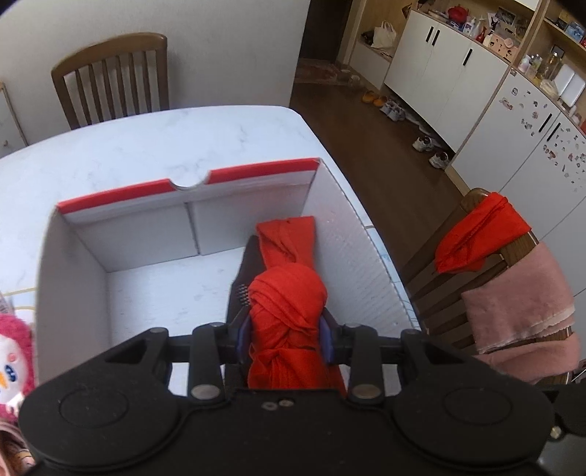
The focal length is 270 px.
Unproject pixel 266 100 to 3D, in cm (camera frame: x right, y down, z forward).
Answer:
(-9.3, -67.2, 111.3)

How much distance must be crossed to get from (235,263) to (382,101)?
228.5 centimetres

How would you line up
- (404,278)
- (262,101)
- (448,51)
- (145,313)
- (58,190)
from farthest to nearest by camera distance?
(448,51), (262,101), (404,278), (58,190), (145,313)

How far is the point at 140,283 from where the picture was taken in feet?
0.751

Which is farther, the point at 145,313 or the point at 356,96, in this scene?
the point at 356,96

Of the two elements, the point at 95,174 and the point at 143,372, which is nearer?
the point at 143,372

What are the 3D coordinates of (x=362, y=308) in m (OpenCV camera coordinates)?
(0.050, 0.039, 0.174)

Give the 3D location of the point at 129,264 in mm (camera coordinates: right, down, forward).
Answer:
(-147, 14, 224)

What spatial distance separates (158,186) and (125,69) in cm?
95.6

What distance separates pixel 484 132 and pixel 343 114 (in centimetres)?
102.7

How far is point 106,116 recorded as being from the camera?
0.809 meters

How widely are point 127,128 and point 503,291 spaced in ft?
2.257

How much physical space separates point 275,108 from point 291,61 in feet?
2.561

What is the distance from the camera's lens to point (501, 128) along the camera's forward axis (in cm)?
111.9

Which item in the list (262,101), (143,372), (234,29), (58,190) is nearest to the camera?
(143,372)

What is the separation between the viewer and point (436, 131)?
5.347 ft

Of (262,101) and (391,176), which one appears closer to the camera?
(262,101)

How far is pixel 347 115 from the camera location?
1.829 m

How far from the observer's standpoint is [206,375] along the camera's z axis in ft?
0.220

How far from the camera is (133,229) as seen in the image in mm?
188

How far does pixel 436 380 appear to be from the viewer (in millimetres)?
61

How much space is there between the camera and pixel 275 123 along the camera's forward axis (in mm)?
394

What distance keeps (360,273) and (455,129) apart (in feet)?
6.135
